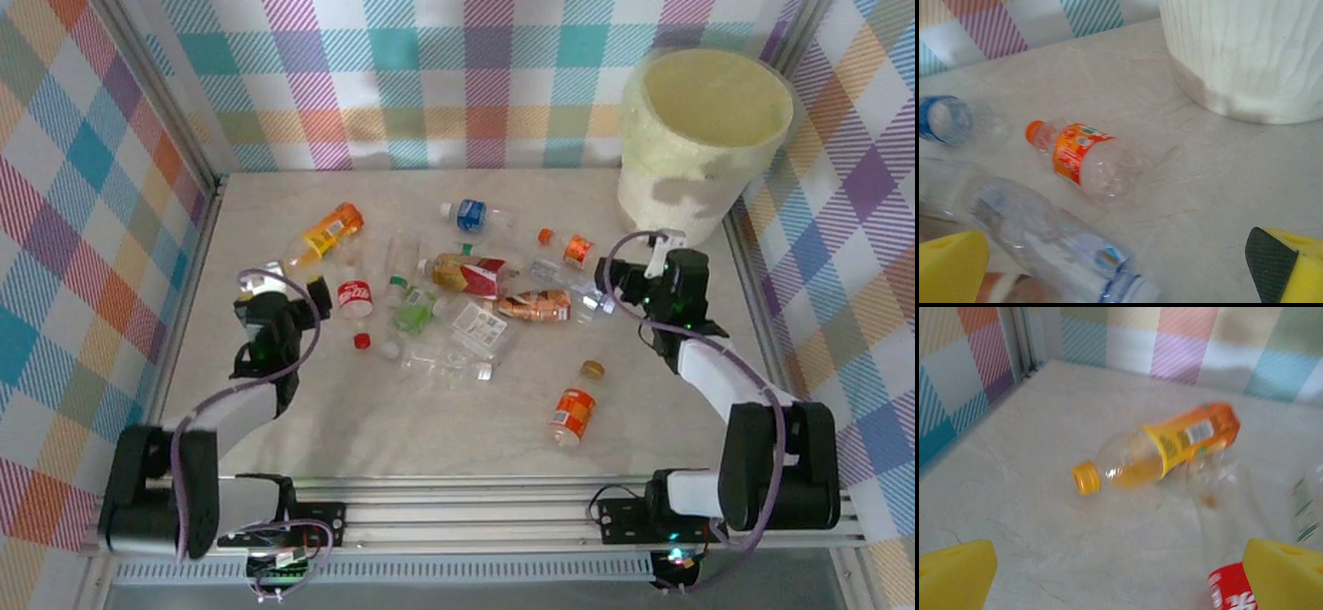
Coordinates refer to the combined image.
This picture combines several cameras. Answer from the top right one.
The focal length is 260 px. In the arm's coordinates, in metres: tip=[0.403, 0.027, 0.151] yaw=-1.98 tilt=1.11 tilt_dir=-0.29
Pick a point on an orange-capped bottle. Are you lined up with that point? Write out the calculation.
Orange-capped bottle: at (1082, 156)
Going straight down, the gripper lands at: (1156, 288)
Gap right in the picture: about -0.048 m
Gap up in the picture: about 0.097 m
Picture right, in the arm's axes = (cos(yaw), sin(yaw)) = (cos(-1.98), sin(-1.98)) = (-0.398, -0.917)
Picture up, in the arm's axes = (-sin(yaw), cos(yaw)) = (0.917, -0.398)
Move = gap right * picture right + gap up * picture up = -0.048 * (-0.398, -0.917) + 0.097 * (0.917, -0.398) = (0.108, 0.005) m
New position = tip + move = (0.403, 0.027) + (0.108, 0.005) = (0.511, 0.032) m
Distance to move = sqrt(0.108^2 + 0.005^2) = 0.108 m
Lined up (within 0.02 m)? 0.108 >= 0.02, so no
